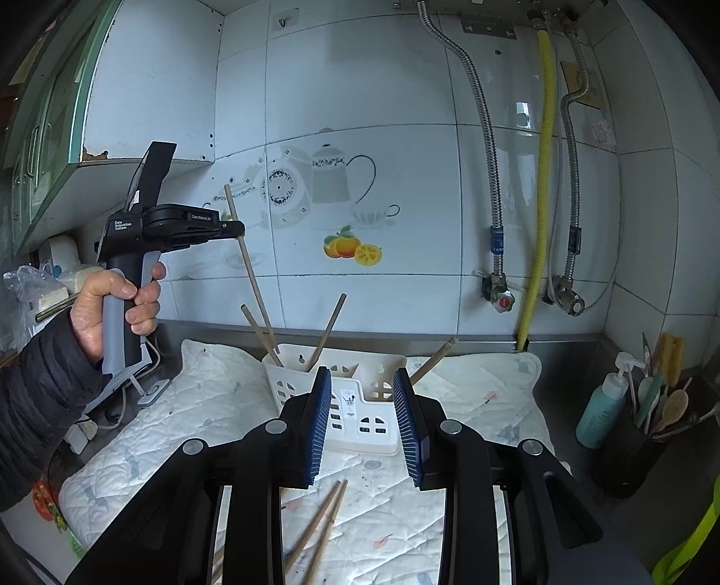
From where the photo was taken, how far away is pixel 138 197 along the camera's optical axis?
0.573ft

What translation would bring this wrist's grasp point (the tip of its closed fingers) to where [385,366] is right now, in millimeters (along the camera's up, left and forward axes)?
(-48, -36, 251)

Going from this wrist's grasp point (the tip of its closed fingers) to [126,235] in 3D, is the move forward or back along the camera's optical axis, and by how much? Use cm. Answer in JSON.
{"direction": "forward", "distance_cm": 3.5}

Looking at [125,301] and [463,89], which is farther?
[463,89]

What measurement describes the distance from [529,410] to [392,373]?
0.277 m

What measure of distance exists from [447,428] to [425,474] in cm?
1.7

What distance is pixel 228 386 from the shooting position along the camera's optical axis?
21.15 inches

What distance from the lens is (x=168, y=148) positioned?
0.643 ft

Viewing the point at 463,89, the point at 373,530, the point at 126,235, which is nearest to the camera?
the point at 126,235

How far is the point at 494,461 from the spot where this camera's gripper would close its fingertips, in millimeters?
75

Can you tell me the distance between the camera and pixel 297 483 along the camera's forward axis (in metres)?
0.068

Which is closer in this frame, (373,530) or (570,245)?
(373,530)

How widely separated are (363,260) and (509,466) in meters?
0.422

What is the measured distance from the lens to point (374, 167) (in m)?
0.406

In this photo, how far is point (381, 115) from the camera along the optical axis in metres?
0.371

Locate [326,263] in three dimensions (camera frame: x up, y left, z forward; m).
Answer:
(0.074, 0.057, 0.482)

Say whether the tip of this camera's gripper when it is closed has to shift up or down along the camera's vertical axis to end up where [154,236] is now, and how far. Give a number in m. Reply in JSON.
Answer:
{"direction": "up", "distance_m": 0.099}

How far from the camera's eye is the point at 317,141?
40.6 centimetres

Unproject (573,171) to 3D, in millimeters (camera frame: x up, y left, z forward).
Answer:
(209, -332, 295)

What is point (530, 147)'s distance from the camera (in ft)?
1.091

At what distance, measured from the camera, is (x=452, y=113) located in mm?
345

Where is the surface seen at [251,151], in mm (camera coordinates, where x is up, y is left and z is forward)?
(288, 200, 432)

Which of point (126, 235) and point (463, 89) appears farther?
point (463, 89)

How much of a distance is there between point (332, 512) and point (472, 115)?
1.984 feet

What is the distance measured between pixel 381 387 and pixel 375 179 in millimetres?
323

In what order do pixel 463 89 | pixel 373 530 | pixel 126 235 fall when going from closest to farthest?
pixel 126 235 → pixel 373 530 → pixel 463 89

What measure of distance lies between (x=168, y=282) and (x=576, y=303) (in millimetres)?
858
